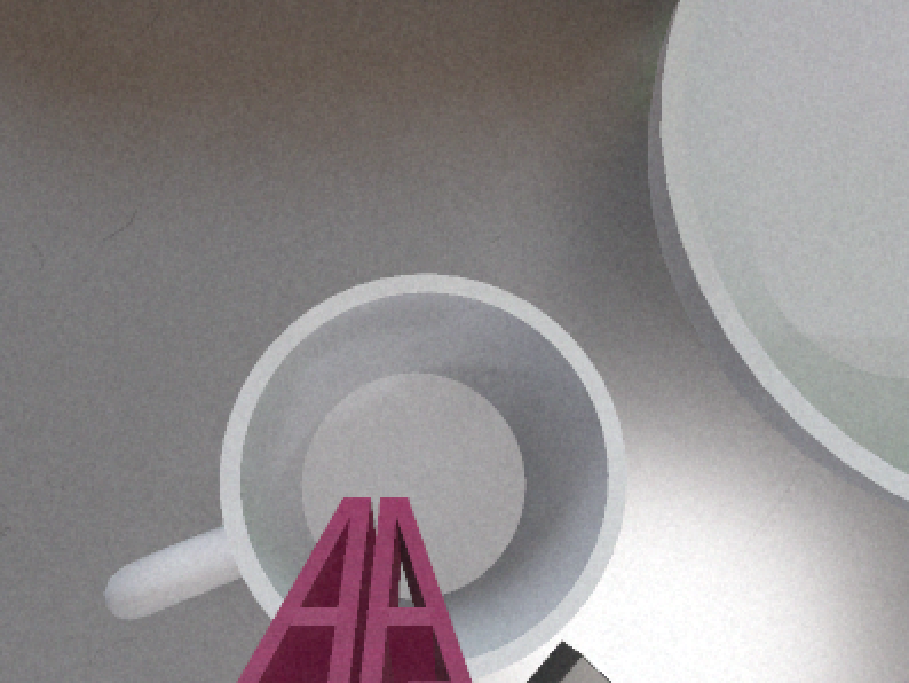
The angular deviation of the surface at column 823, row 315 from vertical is 90°.
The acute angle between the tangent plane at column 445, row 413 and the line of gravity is 90°.
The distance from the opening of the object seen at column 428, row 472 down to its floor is 6.4 centimeters.
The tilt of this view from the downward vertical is 11°.
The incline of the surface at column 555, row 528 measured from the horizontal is 84°.
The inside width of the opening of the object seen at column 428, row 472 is 6.4 centimeters.
